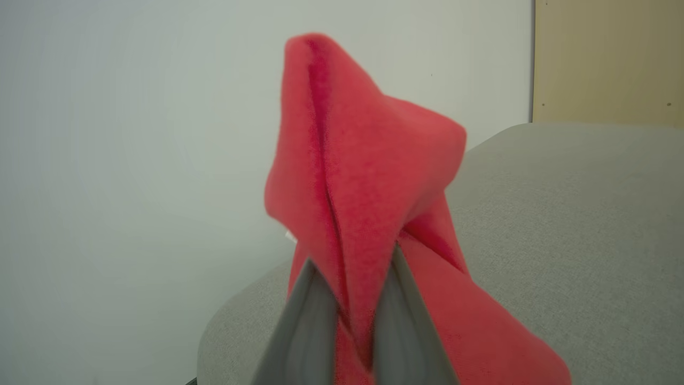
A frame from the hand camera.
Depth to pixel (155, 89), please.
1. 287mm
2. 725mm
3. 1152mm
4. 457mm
4.
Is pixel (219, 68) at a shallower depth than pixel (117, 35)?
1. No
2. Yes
1.
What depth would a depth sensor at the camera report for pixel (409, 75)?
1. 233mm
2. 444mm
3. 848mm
3.
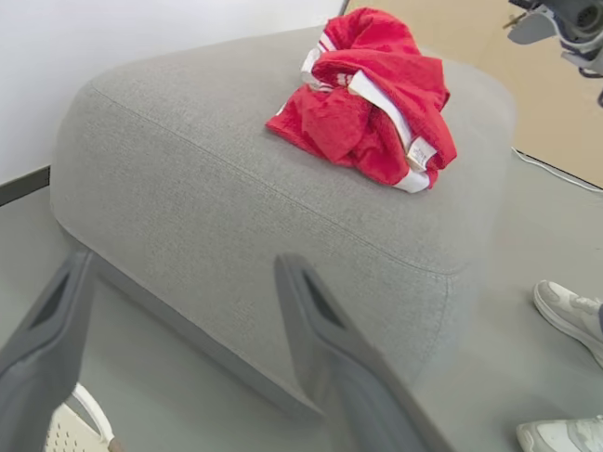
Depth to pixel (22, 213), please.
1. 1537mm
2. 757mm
2.
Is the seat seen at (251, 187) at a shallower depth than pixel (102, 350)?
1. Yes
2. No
1.
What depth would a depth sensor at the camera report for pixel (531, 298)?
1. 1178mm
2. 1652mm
1.
